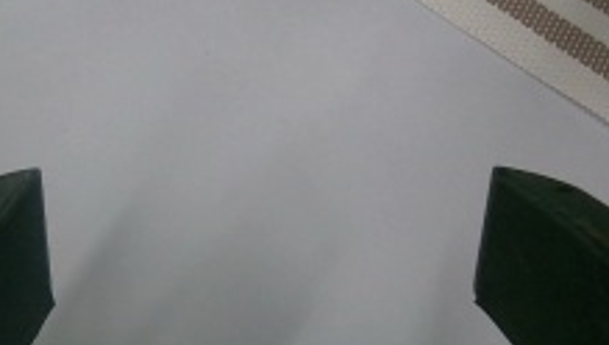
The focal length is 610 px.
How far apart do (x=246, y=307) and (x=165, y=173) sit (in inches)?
1.38

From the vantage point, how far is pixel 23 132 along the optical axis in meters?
0.129

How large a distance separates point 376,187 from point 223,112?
0.041 metres

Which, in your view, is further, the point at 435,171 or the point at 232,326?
the point at 435,171

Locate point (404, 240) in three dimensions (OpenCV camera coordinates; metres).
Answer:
(0.023, 0.016, 0.148)

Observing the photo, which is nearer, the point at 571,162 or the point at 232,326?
the point at 232,326

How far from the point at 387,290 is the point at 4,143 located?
0.306 ft

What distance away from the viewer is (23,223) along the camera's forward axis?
8.2cm

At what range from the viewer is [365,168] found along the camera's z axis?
0.153 meters

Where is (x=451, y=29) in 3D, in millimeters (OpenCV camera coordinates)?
(40, -40, 177)

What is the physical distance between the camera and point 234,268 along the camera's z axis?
0.133m

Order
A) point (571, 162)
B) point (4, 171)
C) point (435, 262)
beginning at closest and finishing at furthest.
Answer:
point (4, 171), point (435, 262), point (571, 162)

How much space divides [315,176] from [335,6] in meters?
0.051

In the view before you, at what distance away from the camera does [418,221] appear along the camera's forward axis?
5.96 inches

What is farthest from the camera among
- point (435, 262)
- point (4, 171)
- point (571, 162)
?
point (571, 162)

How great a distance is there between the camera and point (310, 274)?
138 millimetres

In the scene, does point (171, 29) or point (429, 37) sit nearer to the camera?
point (171, 29)

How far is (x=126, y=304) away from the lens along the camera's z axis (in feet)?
0.404

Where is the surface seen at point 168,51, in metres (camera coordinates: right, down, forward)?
(-0.034, -0.030, 0.148)

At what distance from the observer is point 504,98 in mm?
173

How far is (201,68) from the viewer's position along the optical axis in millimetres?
149

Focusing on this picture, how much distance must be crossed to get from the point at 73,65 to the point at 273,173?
5.5 cm
